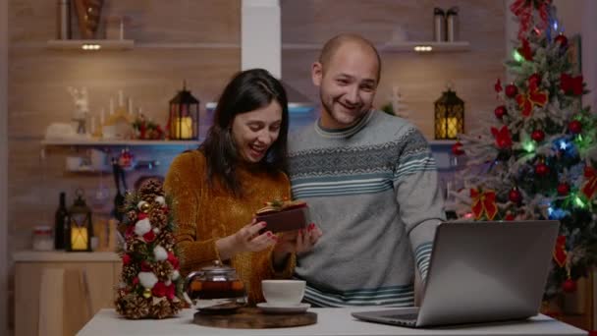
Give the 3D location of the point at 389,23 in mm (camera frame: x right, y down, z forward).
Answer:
(596, -950, 6590)

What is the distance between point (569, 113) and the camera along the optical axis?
5184 millimetres

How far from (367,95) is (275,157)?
13.1 inches

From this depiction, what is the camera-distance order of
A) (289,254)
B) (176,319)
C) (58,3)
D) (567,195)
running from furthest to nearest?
(58,3) > (567,195) > (289,254) > (176,319)

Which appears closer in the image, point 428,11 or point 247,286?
point 247,286

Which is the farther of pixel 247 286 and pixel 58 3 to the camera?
pixel 58 3

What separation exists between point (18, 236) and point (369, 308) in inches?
172

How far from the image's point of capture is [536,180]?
5250 mm

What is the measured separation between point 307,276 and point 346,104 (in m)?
0.48

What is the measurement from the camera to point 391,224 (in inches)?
108

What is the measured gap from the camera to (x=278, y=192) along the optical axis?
9.20 ft

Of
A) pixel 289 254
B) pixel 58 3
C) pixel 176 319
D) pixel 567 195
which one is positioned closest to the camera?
pixel 176 319

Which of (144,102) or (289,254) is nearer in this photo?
(289,254)

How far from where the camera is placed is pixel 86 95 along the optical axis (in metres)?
6.45

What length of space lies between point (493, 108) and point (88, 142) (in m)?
2.62

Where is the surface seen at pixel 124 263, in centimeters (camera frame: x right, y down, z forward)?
(-40, 22, 232)

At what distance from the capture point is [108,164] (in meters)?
6.45

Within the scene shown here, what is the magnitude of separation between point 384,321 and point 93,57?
15.4 ft

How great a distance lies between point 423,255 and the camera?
8.11ft

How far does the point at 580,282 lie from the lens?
5.49 m

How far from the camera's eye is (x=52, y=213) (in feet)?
21.1

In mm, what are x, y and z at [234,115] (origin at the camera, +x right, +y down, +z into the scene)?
(-181, -147, 2820)

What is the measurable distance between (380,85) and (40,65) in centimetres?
220
